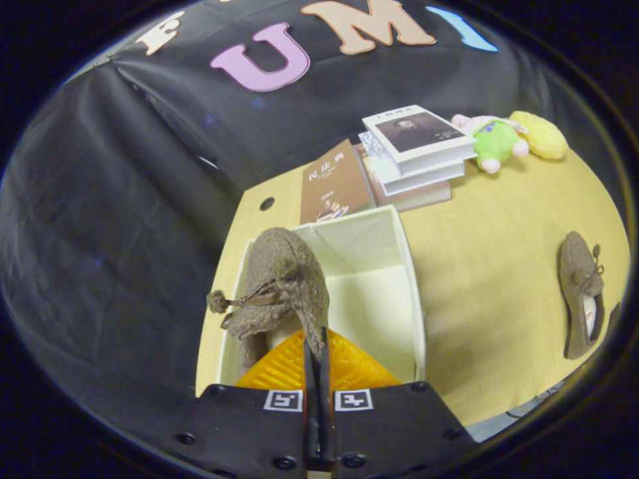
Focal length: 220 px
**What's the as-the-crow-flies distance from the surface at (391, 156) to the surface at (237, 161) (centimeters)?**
~67.8 centimeters

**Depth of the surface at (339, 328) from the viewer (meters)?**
~0.304 meters

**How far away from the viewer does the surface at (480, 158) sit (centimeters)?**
~32.3 centimeters

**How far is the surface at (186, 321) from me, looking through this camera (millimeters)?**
~558 millimeters

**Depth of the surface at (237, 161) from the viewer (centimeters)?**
~80.8 centimeters

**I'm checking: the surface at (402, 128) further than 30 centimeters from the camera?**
yes

